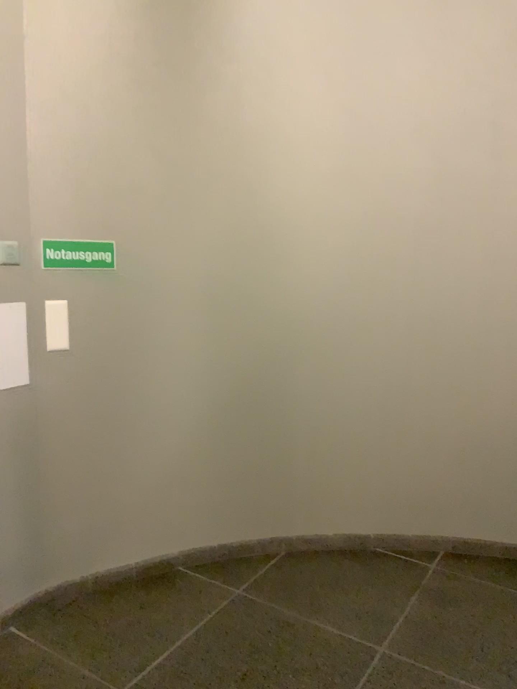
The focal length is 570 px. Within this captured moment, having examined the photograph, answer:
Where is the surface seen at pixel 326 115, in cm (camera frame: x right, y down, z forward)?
(32, -103, 267)

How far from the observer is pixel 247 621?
2.35 m

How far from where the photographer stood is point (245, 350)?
9.07 feet

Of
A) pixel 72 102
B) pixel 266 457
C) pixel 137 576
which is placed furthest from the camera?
pixel 266 457

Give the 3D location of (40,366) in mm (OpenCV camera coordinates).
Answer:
(-880, 118, 2326)

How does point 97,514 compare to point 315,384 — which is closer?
point 97,514

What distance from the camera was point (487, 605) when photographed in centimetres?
251

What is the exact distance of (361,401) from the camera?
291 cm

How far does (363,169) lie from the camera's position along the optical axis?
108 inches

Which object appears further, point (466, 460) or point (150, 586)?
point (466, 460)

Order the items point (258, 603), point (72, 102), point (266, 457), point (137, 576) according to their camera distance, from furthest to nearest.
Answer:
point (266, 457)
point (137, 576)
point (258, 603)
point (72, 102)

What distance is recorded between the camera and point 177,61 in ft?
8.03

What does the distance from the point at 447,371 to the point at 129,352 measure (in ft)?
5.12

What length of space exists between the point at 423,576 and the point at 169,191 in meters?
2.13

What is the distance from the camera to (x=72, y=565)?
2531 mm

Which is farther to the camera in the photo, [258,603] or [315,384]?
[315,384]

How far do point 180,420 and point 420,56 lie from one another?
79.9 inches

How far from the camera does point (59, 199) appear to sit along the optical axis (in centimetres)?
229

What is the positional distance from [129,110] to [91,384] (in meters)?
1.17

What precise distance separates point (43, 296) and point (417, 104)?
6.23ft

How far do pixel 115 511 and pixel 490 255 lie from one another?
2.14m

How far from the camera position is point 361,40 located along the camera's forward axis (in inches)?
104

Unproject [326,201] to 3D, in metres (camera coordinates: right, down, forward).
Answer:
(0.33, -0.65, 2.74)
